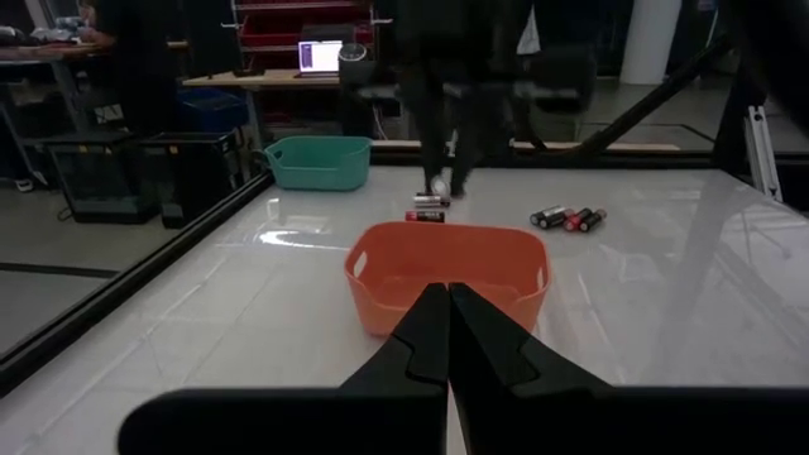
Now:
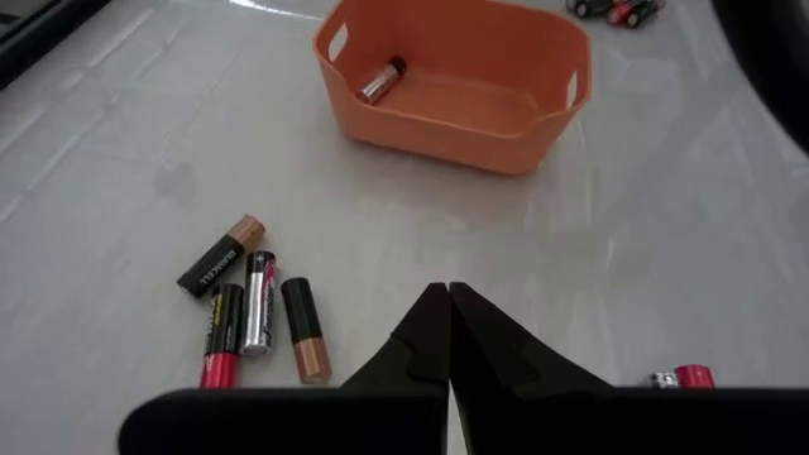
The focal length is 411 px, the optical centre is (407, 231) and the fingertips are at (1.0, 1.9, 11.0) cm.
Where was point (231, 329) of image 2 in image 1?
out of view
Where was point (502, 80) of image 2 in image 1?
[488, 277]
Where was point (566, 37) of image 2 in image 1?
[530, 244]
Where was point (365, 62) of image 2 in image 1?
[382, 275]
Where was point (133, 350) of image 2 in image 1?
out of view
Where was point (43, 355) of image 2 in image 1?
out of view
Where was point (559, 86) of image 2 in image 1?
[531, 277]
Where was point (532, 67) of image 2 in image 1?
[509, 266]
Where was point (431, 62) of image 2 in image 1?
[432, 271]
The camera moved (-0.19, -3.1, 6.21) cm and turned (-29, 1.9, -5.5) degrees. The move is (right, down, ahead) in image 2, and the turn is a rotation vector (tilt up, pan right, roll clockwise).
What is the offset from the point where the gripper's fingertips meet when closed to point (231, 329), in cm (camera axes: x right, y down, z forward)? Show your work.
Same point in image 1: out of view, so can't triangulate
Estimated depth ≈ 17.9 cm
Right of the camera = (x − centre x) × depth ÷ focal length = (231 − 407) × 17.9 ÷ 411 = -7.7 cm
Down from the camera = (y − centre y) × depth ÷ focal length = (329 − 231) × 17.9 ÷ 411 = 4.3 cm
Offset = (right, down, depth) − fingertips = (-7.7, 4.3, 17.9) − (1.0, 1.9, 11.0) = (-8.7, 2.4, 6.9) cm
Between the fingers? no
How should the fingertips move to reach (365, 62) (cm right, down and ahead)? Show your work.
Same point in image 1: (382, 275)
Lens distortion: small
With the camera's turn undone = (382, 275) rotated by (29, -1.9, 5.5) degrees = (372, 54)
Shift in y = 54 − 62 = -8 px, too small to triangulate
Estimated depth ≈ 28.3 cm
Right of the camera = (x − centre x) × depth ÷ focal length = (365 − 407) × 28.3 ÷ 411 = -2.9 cm
Down from the camera = (y − centre y) × depth ÷ focal length = (62 − 231) × 28.3 ÷ 411 = -11.6 cm
Offset = (right, down, depth) − fingertips = (-2.9, -11.6, 28.3) − (1.0, 1.9, 11.0) = (-3.9, -13.5, 17.3) cm
Between the fingers? no
